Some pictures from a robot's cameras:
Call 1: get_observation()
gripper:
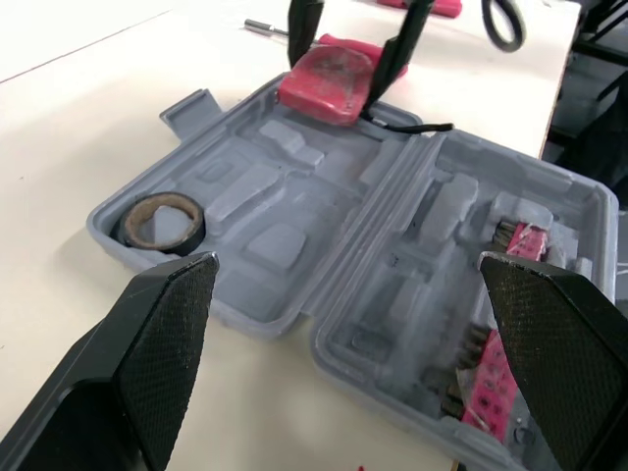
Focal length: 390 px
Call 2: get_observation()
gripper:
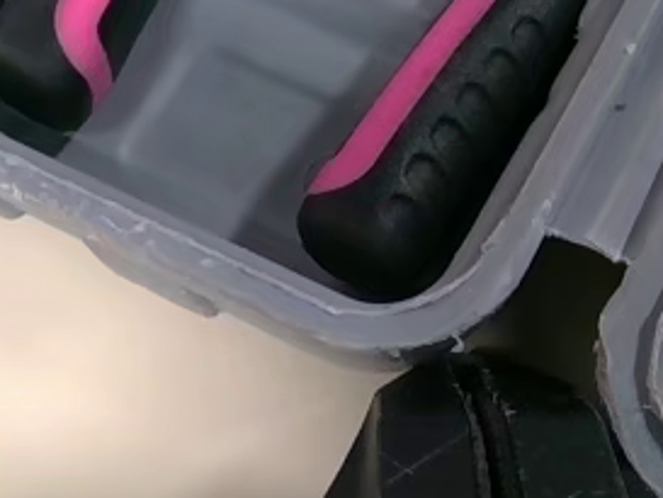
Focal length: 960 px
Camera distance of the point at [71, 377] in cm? 10.7
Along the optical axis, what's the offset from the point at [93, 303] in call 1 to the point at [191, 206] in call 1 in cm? 3.2
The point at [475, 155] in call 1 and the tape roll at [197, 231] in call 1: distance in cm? 18.9
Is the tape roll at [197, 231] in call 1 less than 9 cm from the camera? no
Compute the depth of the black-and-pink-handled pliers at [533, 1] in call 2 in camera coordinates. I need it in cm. 9.5
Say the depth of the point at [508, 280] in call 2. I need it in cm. 8.0
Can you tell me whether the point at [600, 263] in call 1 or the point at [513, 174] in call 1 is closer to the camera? point at [600, 263] in call 1
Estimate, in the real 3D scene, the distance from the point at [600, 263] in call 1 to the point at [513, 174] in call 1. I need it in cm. 7.8
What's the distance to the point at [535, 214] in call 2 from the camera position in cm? 8.0
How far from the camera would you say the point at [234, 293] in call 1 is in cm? 18.6
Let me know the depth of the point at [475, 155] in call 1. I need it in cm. 26.4
